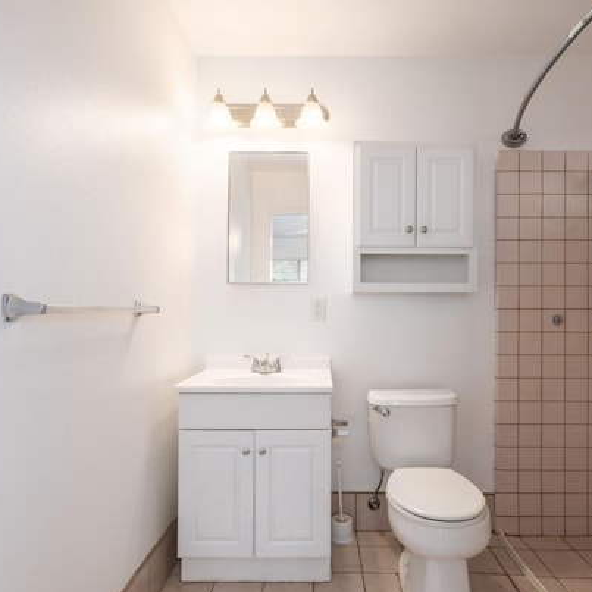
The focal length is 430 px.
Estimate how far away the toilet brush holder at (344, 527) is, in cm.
205.9
